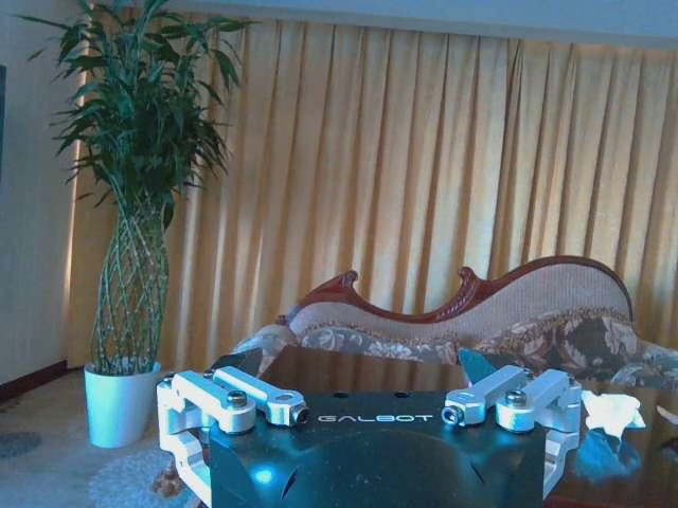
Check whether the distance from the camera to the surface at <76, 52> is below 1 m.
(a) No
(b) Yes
(a) No
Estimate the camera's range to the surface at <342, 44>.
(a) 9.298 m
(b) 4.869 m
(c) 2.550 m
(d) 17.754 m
(c) 2.550 m
